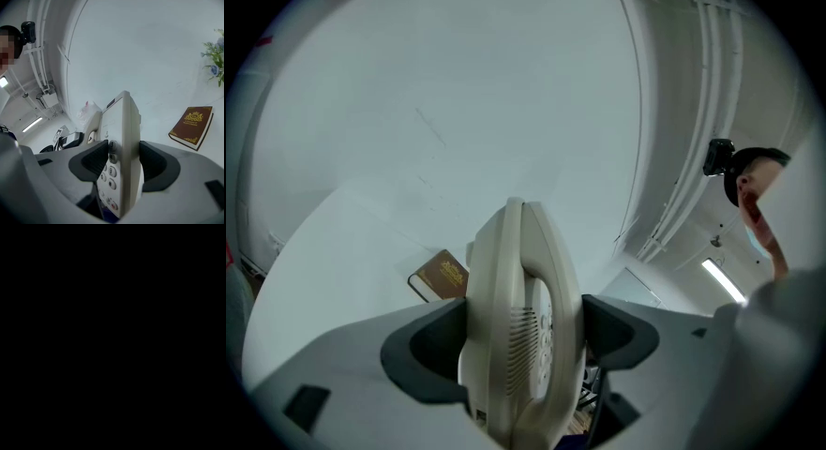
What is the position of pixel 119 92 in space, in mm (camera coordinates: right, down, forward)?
(59, -169, 582)

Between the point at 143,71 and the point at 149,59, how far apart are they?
0.271 feet

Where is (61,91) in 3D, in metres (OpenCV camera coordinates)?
(-1.947, -0.732, 2.314)

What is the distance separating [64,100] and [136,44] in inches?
121.90

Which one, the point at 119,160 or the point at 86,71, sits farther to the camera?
the point at 86,71

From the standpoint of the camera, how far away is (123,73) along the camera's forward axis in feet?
1.495

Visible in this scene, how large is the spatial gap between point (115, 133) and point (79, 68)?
1016 millimetres

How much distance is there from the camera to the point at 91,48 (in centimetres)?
50.3

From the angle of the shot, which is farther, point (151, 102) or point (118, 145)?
point (151, 102)

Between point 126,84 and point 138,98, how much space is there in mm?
141

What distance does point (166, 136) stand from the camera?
32.0 centimetres

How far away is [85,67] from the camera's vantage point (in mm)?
705

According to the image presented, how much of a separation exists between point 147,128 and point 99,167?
55.2 cm

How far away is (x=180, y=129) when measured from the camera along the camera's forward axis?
0.224 meters

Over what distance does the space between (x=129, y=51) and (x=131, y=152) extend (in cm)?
51.0

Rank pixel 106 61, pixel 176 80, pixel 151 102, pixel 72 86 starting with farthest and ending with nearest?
pixel 72 86 > pixel 106 61 > pixel 151 102 > pixel 176 80

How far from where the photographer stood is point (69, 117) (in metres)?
4.011

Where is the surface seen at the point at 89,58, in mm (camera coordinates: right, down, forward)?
(-248, -541, 585)

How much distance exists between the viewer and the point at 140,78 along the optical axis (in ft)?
1.286

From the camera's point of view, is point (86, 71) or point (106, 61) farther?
point (86, 71)

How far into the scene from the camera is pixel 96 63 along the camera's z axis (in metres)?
0.564

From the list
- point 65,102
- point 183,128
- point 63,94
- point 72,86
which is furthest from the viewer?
point 65,102

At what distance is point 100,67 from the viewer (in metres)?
0.558
